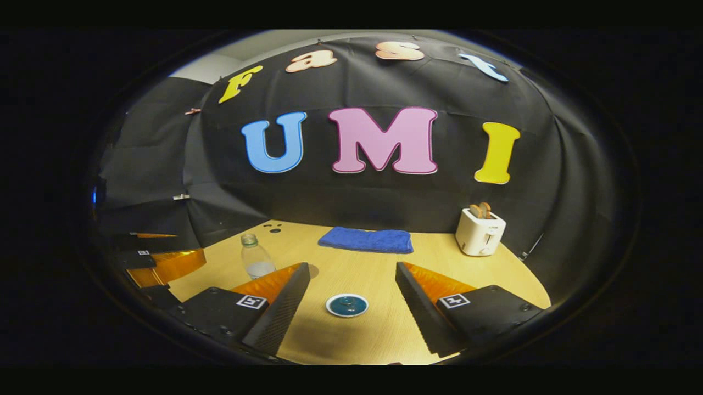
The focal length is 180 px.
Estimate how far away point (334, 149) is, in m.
0.674
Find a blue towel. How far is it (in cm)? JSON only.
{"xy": [350, 239], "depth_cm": 66.1}
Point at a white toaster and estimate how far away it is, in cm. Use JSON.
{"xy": [479, 232], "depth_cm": 44.4}
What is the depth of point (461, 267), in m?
0.442
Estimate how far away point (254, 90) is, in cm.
65.5
